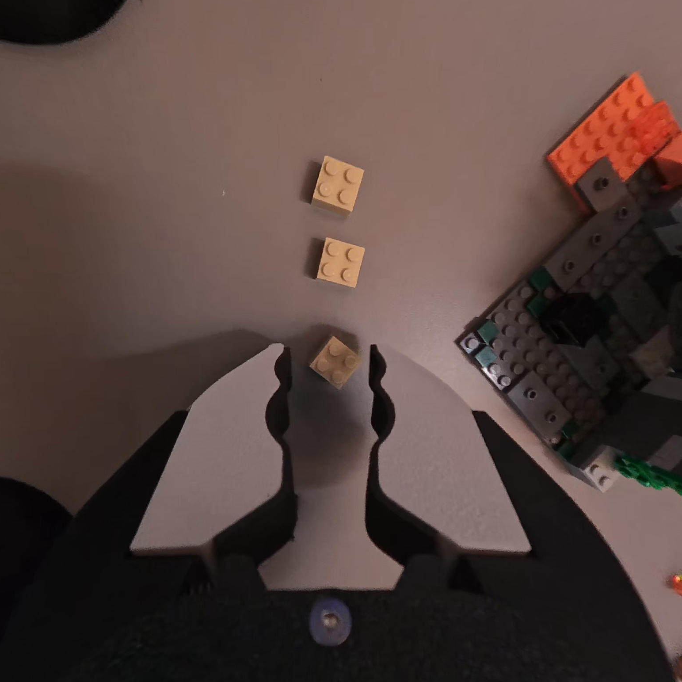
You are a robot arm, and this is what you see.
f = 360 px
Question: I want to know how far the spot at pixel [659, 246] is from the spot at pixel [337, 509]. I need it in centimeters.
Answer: 19.0 centimeters

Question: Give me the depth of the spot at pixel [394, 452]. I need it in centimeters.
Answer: 8.0 centimeters

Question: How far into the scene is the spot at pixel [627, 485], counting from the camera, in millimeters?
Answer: 185 millimeters

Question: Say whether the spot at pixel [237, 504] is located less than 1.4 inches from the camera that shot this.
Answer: no

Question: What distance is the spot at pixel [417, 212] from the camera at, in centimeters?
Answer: 15.8 centimeters

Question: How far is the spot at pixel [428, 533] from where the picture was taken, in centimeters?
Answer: 6.2 centimeters

